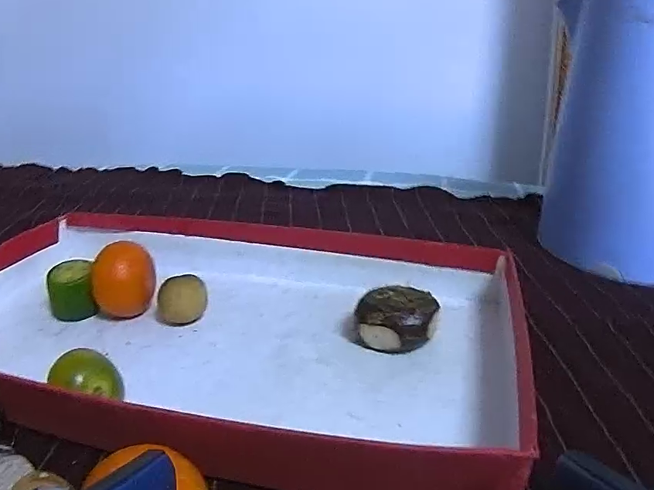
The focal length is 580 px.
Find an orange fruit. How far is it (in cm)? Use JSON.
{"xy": [122, 280], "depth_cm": 29.8}
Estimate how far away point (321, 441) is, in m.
0.18
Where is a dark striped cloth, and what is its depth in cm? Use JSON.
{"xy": [615, 365], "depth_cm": 29.0}
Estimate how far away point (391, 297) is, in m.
0.29
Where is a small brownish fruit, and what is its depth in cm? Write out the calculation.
Position in the image: (182, 300)
Opposite edges: (182, 275), (182, 326)
Apparent span = 326 - 275 = 51 px
True span ~ 2.8 cm
Distance = focal length * true span / apparent span = 580 * 2.8 / 51 = 31.8 cm
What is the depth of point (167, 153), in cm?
99.2
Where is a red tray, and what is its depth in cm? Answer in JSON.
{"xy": [306, 458], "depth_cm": 18.7}
